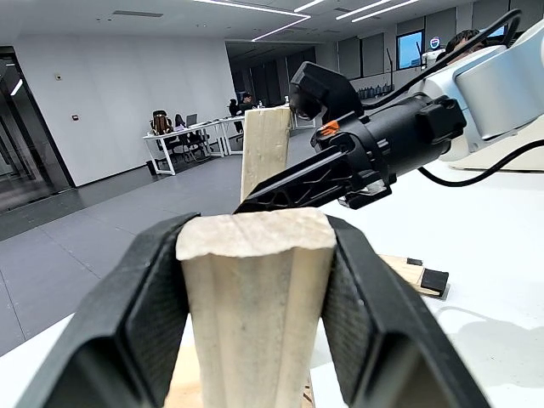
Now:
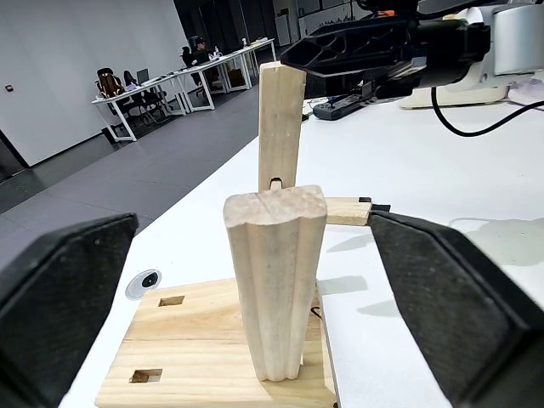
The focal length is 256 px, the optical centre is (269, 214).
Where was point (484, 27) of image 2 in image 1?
moved
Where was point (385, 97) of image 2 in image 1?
moved
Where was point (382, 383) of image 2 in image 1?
out of view
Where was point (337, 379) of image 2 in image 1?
out of view
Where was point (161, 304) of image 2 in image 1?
hidden
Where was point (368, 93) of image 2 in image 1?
moved
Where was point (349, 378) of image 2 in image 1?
out of view
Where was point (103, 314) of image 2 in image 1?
on the gripper
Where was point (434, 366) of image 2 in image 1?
on the gripper
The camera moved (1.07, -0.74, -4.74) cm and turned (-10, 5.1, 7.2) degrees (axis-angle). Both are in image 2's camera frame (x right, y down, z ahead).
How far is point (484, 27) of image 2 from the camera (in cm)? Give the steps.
Match in image 1: it moved, so can't triangulate
Depth by eye ~ 19.8 cm
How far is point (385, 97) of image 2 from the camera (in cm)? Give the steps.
Match in image 1: it moved, so can't triangulate
Depth by eye ~ 21.0 cm
